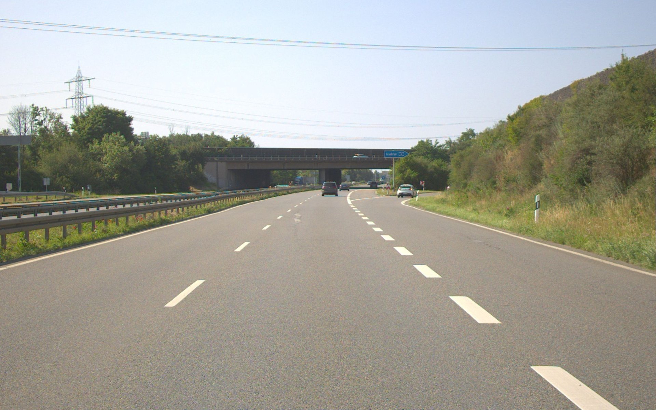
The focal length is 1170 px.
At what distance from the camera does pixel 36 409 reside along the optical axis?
764 cm

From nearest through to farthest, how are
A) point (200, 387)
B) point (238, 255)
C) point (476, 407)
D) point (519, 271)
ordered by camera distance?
point (476, 407), point (200, 387), point (519, 271), point (238, 255)

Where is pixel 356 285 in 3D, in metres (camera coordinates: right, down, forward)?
(0.46, 1.24, 17.22)

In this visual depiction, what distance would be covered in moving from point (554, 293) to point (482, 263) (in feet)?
19.1

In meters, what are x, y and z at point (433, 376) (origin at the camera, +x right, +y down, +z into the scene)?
(0.84, 1.36, 9.14)

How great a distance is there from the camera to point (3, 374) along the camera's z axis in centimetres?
901

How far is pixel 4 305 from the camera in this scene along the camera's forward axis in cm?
1395

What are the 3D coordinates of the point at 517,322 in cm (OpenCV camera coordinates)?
(209, 132, 1278)

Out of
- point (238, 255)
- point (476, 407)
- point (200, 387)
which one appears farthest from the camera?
point (238, 255)

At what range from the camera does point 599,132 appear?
44756mm

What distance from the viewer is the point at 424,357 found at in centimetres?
1029

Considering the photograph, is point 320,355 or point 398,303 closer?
point 320,355

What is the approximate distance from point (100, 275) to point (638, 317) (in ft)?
28.1

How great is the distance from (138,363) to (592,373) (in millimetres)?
3710

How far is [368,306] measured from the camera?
1430 centimetres

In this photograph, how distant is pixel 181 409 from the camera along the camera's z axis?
7784mm

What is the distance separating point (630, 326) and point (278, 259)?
36.6 ft

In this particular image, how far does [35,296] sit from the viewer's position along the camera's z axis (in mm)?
15137

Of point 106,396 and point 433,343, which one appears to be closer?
point 106,396

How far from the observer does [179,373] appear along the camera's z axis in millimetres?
9170

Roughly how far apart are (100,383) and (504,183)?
6180 centimetres

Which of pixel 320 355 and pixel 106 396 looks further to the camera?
pixel 320 355

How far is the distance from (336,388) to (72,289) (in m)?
8.27
